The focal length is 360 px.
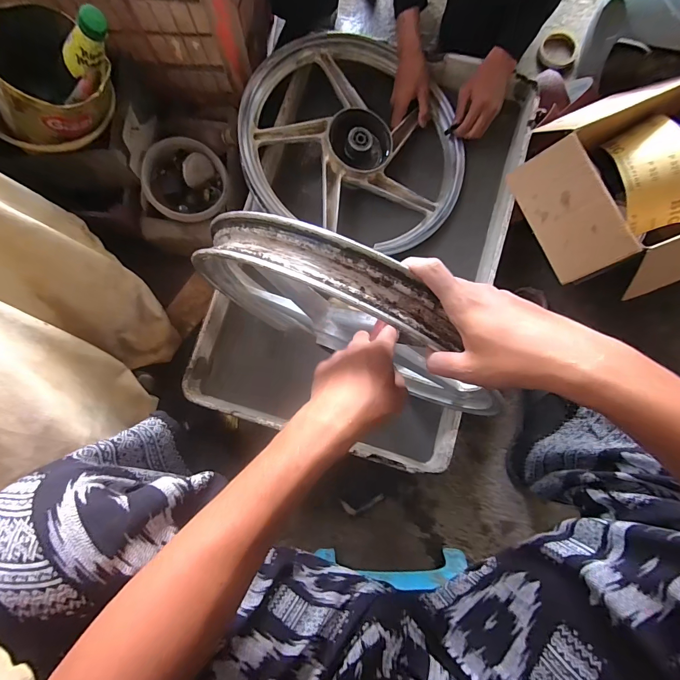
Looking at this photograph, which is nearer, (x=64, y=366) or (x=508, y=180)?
(x=64, y=366)

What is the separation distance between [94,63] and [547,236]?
742mm

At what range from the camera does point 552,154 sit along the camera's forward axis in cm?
60.9

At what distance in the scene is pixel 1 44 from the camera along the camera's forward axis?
1.789 feet

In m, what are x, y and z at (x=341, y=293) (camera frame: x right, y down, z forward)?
(0.001, -0.039, 0.296)

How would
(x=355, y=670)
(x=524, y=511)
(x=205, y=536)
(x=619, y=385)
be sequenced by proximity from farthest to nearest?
1. (x=524, y=511)
2. (x=355, y=670)
3. (x=205, y=536)
4. (x=619, y=385)

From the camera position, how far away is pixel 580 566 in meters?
0.339

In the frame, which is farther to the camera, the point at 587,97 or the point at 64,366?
the point at 587,97

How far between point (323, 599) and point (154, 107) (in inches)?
36.06

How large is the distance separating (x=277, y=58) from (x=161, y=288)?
19.82 inches

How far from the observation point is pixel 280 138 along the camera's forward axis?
681 mm

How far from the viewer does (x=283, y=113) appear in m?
0.729

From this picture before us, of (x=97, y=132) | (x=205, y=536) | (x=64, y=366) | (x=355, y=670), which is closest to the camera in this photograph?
(x=205, y=536)

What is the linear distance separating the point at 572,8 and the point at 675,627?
3.849 ft

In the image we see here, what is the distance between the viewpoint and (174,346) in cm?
72.4

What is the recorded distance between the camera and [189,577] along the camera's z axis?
0.750 ft

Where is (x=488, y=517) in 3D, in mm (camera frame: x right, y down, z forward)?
(283, 338, 681)

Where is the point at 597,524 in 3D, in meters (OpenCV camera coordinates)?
(0.256, 0.184, 0.355)

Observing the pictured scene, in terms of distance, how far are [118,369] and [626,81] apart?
117.9cm

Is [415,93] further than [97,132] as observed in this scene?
Yes

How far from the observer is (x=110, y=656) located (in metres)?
0.211

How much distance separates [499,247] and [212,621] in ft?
2.175

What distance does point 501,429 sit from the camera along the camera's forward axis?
0.706m
